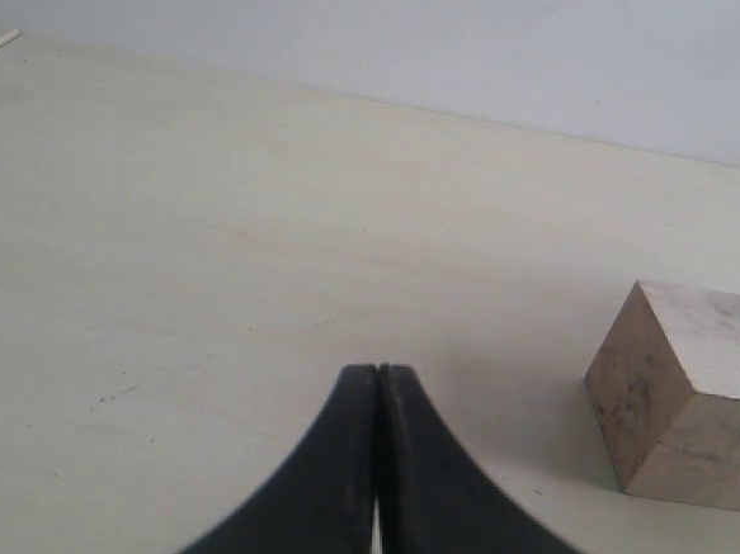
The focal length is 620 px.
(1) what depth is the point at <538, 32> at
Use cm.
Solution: Roughly 60.2 cm
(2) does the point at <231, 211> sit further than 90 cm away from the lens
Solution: No
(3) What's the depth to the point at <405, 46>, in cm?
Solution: Roughly 62.4 cm
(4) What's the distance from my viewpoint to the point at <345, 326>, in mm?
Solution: Roughly 382 mm
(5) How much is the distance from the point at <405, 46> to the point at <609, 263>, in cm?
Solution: Roughly 30.5 cm
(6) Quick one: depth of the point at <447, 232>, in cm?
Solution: Roughly 48.0 cm
